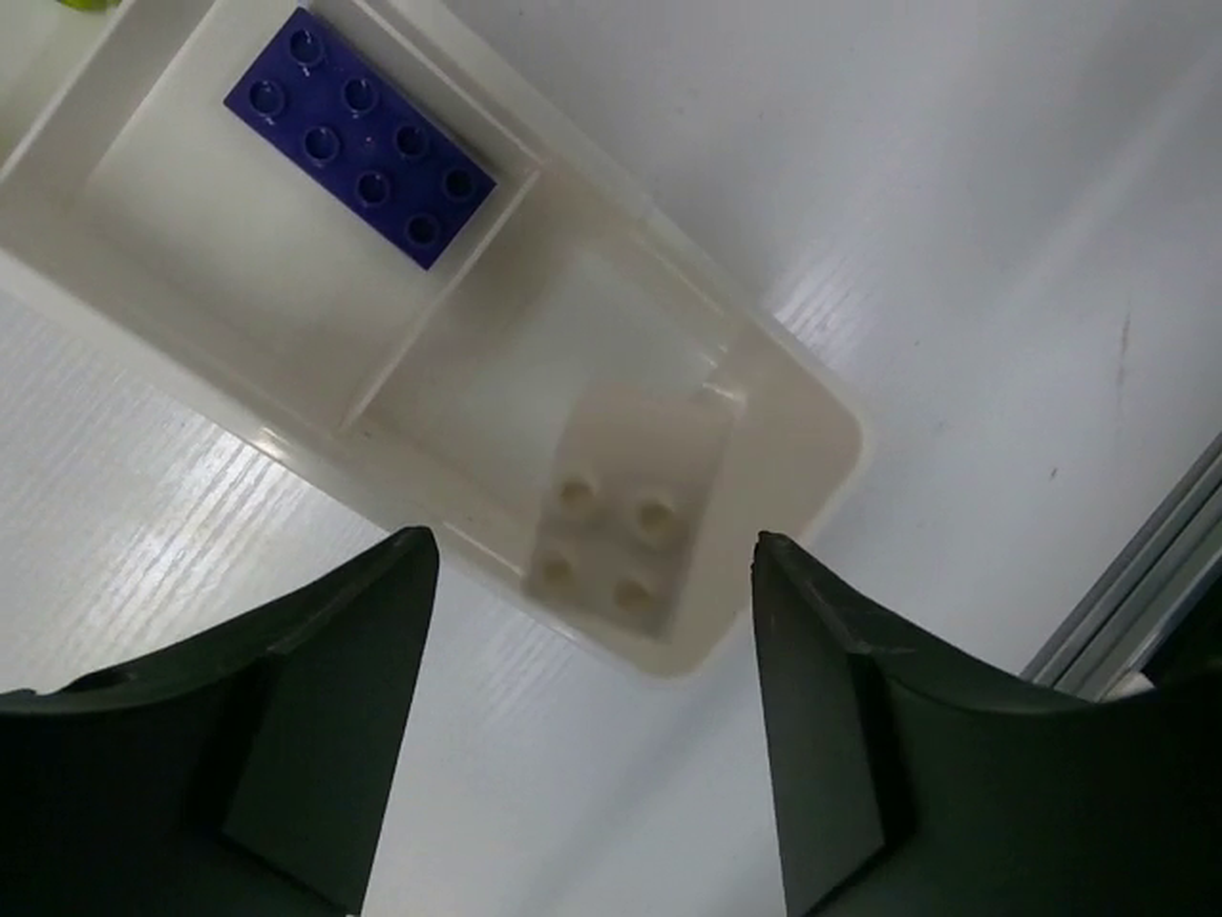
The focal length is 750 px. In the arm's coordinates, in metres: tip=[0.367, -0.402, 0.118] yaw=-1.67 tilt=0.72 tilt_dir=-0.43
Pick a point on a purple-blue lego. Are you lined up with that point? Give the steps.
Purple-blue lego: at (308, 94)
Spot straight below the gripper: (512, 457)
Gap right in the image ≈ -0.052 m
Gap up in the image ≈ 0.100 m
Image right, in the arm's axes = (cos(yaw), sin(yaw)) = (cos(-1.67), sin(-1.67)) = (-0.099, -0.995)
Image up, in the arm's axes = (-sin(yaw), cos(yaw)) = (0.995, -0.099)
Move = gap right * image right + gap up * image up = -0.052 * (-0.099, -0.995) + 0.100 * (0.995, -0.099) = (0.105, 0.042) m
Goal = tip + move = (0.367, -0.402) + (0.105, 0.042) = (0.472, -0.360) m
Length of the move = sqrt(0.105^2 + 0.042^2) = 0.113 m
Lined up (within 0.02 m)? 0.113 >= 0.02, so no
